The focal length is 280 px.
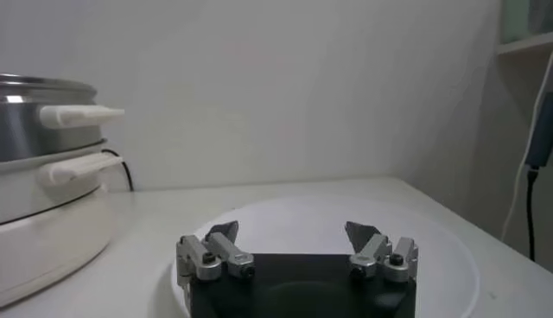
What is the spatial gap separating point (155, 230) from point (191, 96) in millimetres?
312

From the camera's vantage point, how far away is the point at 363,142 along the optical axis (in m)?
0.672

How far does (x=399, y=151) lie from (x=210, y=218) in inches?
18.34

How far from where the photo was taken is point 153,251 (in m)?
0.396

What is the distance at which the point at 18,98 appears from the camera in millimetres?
278

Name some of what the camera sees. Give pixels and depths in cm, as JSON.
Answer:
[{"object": "flat white plate", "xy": [302, 212], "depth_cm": 46.6}]

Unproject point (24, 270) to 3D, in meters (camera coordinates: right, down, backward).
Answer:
(-0.265, 0.114, -0.293)

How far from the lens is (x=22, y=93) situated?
0.924 feet

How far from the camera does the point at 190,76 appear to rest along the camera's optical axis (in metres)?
0.625

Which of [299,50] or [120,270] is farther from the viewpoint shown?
[299,50]

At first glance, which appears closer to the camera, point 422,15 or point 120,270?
point 120,270

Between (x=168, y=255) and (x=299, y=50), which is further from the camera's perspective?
(x=299, y=50)

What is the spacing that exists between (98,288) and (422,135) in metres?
0.684

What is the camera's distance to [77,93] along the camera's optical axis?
13.51 inches

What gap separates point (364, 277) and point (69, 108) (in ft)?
1.100

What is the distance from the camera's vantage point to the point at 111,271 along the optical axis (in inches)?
13.78

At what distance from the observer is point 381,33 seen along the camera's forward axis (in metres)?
0.617

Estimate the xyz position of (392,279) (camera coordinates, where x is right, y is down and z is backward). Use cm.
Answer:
(5.7, 6.0, -14.1)
